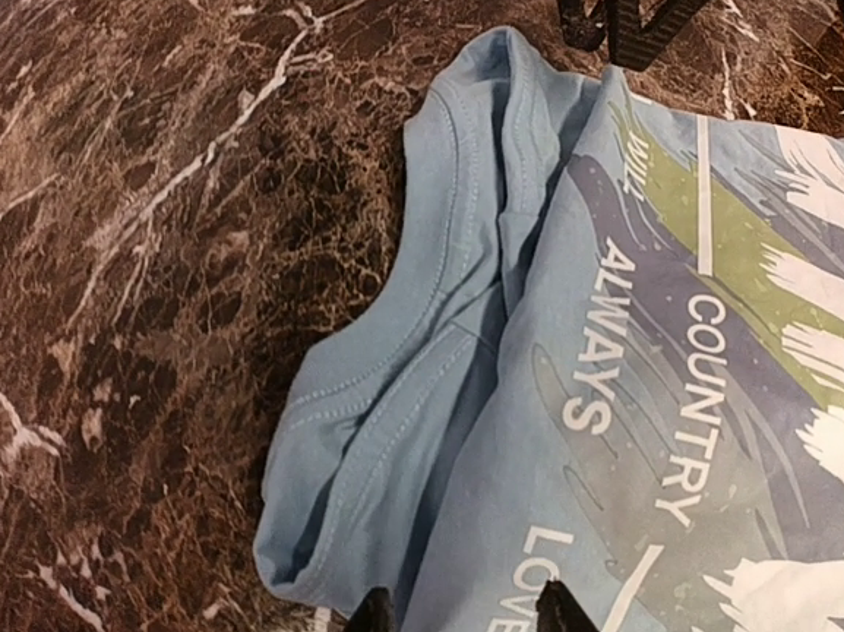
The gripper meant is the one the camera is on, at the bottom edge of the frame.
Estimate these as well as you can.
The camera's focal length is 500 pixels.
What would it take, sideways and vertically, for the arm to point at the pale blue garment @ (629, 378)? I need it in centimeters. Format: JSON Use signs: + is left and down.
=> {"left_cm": -4.5, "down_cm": -2.4}
